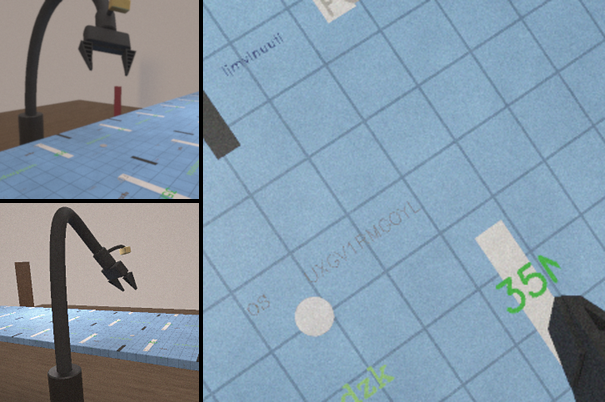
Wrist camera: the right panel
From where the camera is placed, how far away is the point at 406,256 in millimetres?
326

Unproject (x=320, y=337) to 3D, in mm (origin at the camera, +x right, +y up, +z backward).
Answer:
(-39, -64, -311)

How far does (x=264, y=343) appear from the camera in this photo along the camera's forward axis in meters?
0.304

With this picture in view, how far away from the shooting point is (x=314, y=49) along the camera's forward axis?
0.330 meters

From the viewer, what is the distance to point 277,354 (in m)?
0.305

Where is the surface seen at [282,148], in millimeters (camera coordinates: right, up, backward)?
(-58, 25, -320)

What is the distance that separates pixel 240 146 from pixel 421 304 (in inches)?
4.50

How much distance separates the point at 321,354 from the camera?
12.19 inches

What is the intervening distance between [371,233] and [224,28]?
12.0cm

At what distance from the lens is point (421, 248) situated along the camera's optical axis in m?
0.328

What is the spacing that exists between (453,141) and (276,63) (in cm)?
9.4

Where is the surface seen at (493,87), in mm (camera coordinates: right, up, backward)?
(45, 57, -349)

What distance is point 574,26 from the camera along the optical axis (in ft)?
1.196

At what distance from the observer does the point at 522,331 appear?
334 millimetres

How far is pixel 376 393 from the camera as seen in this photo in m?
0.313

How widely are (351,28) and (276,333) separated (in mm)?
152
